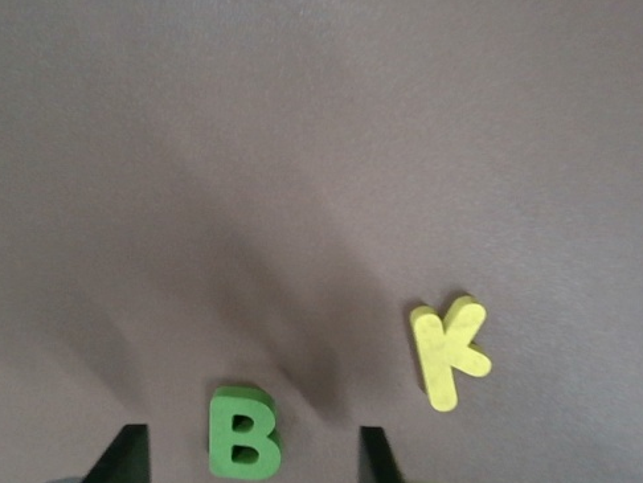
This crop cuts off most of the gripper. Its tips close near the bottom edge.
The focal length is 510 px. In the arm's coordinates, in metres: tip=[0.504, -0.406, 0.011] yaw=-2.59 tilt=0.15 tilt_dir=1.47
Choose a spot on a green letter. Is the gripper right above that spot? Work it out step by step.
Green letter: pixel (244, 436)
Spot straight below the gripper: (256, 450)
Gap right in the picture ≈ -0.004 m
Gap up in the picture ≈ 0.006 m
Picture right, in the arm's axes = (cos(yaw), sin(yaw)) = (cos(-2.59), sin(-2.59)) = (-0.852, -0.524)
Picture up, in the arm's axes = (-sin(yaw), cos(yaw)) = (0.524, -0.852)
Move = gap right × picture right + gap up × picture up = -0.004 × (-0.852, -0.524) + 0.006 × (0.524, -0.852) = (0.007, -0.003) m
New position = tip + move = (0.504, -0.406) + (0.007, -0.003) = (0.511, -0.409) m
Distance to move = √(0.007² + (-0.003)²) = 0.008 m
Lined up (within 0.02 m)? 0.008 < 0.02, so yes
